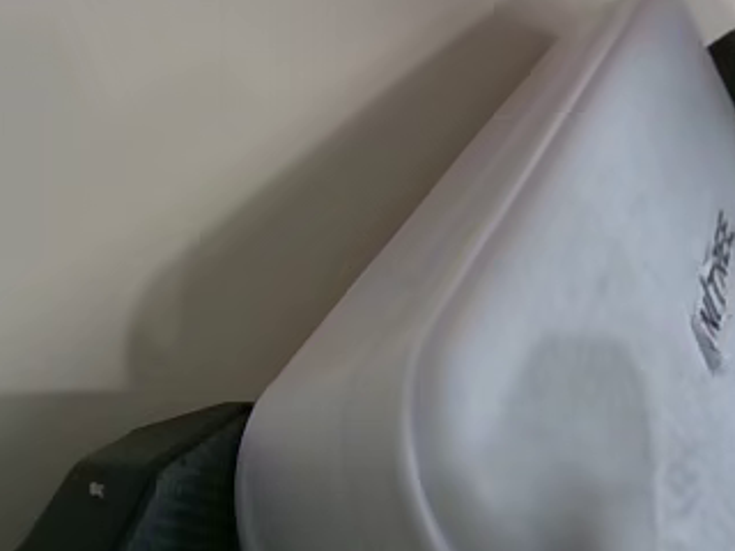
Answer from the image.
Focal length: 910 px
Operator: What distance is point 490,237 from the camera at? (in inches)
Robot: 3.9 in
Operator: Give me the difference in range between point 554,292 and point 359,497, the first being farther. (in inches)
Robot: 1.0 in
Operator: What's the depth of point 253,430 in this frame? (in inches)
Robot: 3.5 in
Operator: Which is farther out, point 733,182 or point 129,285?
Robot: point 733,182
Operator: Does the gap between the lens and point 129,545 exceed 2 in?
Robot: yep
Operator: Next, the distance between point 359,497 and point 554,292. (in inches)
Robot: 1.4 in
